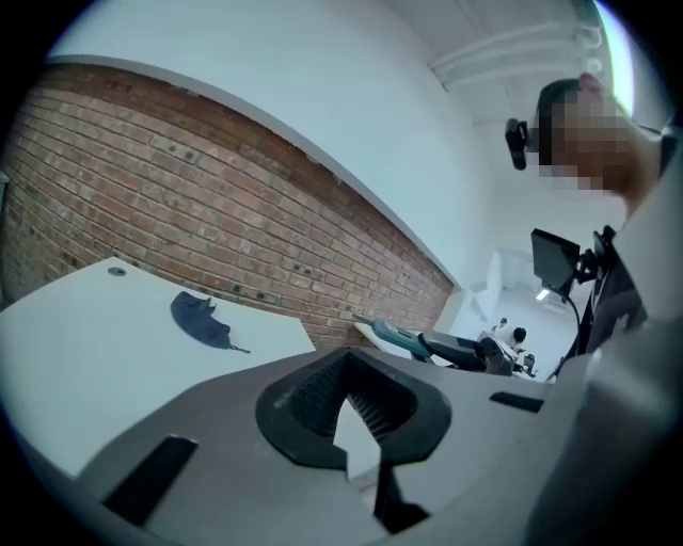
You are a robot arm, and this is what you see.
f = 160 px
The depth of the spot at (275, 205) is 23.4 inches.
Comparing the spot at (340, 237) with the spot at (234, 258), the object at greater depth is the spot at (340, 237).
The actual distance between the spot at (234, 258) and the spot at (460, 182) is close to 64.0 inches.
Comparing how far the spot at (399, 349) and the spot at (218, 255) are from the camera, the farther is the spot at (399, 349).
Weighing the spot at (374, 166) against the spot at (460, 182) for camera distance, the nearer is the spot at (374, 166).
